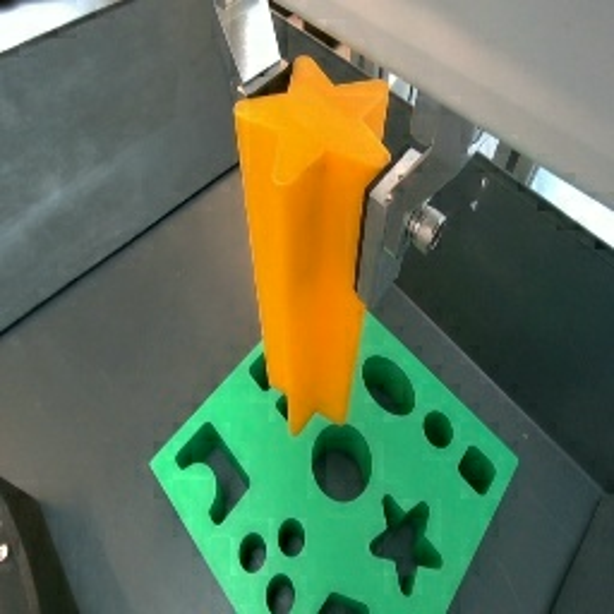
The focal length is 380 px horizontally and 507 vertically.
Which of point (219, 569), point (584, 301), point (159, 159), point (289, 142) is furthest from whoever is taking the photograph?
point (159, 159)

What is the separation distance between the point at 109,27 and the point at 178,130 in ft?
0.390

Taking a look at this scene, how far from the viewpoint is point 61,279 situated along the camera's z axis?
1.498 feet

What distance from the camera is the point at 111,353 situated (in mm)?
420

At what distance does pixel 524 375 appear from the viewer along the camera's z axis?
0.376 metres

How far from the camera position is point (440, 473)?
315mm

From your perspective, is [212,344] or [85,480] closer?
[85,480]

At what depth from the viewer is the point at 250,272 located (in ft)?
1.546

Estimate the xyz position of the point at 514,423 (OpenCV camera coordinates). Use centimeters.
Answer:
(22.2, 9.1, 38.5)

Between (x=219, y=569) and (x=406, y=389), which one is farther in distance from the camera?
(x=406, y=389)

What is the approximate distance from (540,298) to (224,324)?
1.059ft

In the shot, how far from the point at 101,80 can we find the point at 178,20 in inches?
4.48

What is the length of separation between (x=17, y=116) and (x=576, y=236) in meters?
0.553

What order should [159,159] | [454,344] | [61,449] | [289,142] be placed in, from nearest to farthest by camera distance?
[289,142], [61,449], [454,344], [159,159]

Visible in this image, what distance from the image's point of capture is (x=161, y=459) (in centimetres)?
32.2

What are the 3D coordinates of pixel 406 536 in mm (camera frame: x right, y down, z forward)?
(95, 154, 332)

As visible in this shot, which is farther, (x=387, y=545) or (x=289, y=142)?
(x=387, y=545)

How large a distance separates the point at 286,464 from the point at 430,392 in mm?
143

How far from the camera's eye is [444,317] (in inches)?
16.74

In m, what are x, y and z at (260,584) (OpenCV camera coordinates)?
(-0.030, 0.157, 0.280)

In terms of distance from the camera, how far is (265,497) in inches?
12.11

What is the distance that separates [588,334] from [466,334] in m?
0.114

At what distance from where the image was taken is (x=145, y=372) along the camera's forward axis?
40.9 cm
